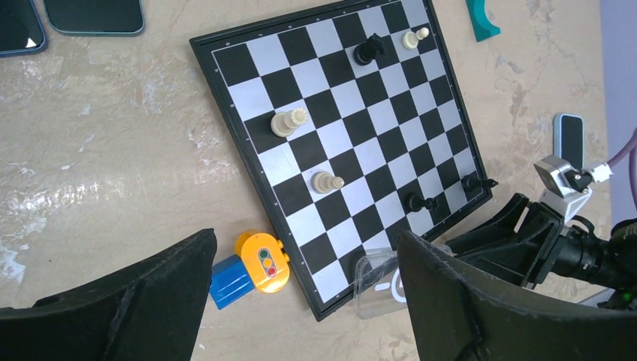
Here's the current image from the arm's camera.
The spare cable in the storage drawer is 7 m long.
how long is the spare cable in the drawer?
The spare cable is 7 m long.
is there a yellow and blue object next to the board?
Yes, it's right beside the board's edge.
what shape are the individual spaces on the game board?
They're square.
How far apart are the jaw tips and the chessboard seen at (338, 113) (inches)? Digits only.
9.4
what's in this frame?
A wrist-camera view of a black and white chessboard with a few light and dark pieces on it, a yellow and blue object beside it, and a robotic gripper at the right.
